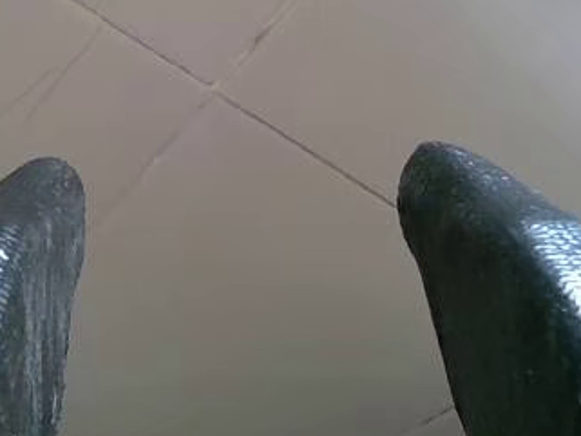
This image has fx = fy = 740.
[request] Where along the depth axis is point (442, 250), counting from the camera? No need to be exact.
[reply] Point (442, 250) sits about 9 cm away.
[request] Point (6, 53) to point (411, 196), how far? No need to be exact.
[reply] That's roughly 20 cm.
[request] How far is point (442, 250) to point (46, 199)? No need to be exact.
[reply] Best guess: 5 cm.
